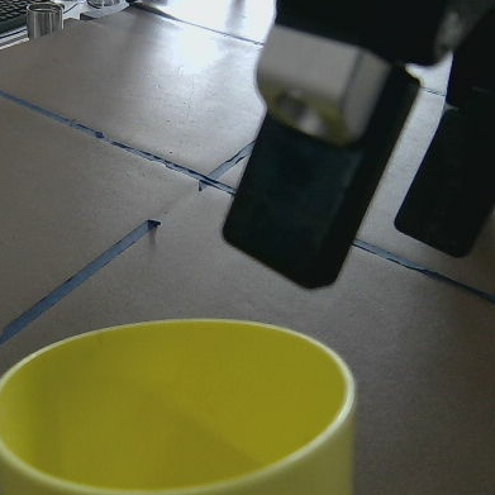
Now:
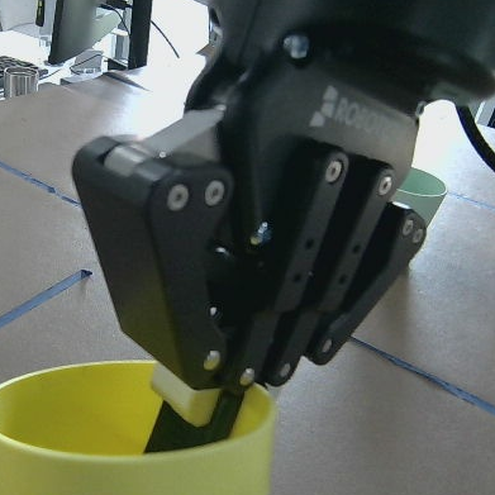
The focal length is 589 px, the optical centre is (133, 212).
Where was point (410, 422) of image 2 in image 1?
out of view
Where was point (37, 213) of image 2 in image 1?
[89, 161]
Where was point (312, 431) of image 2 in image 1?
[421, 381]
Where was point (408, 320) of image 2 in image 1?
out of view
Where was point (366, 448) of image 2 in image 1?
[482, 397]
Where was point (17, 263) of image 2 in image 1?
[79, 218]
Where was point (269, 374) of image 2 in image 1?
moved
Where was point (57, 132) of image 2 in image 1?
[93, 72]
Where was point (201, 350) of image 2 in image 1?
moved
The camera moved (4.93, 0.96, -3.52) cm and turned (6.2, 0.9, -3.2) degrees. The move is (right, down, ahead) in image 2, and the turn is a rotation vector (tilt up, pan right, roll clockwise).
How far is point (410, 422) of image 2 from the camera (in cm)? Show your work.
In image 1: out of view, so can't triangulate
Estimated depth ≈ 41.2 cm
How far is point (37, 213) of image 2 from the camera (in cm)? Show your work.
In image 1: (89, 161)
Lens distortion: small
Without the rotation = (89, 161) rotated by (-6.2, -0.9, 3.2) degrees = (81, 222)
Shift in x = 81 − 37 = 44 px
Pixels from centre = 81 − 133 = -52 px
Depth = (focal length × move right − pixels from centre × move ahead) / shift = (589 × 4.93 − (-52) × (-3.52)) / 44 = (2903.77 − 183.04) / 44 = 2720.73 / 44 = 61.8 cm
